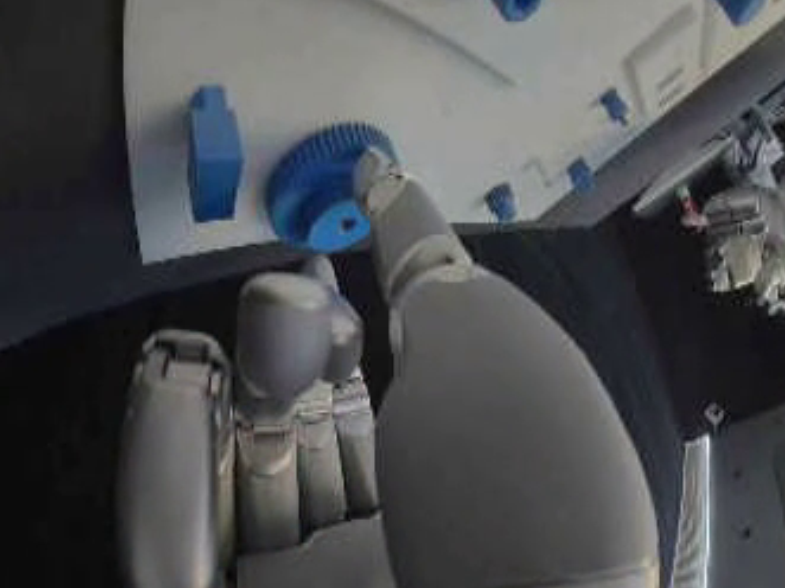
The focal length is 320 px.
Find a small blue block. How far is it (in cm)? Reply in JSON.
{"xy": [212, 152], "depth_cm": 6.5}
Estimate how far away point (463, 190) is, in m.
0.21
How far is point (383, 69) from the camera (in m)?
0.10
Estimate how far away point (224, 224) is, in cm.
12.8
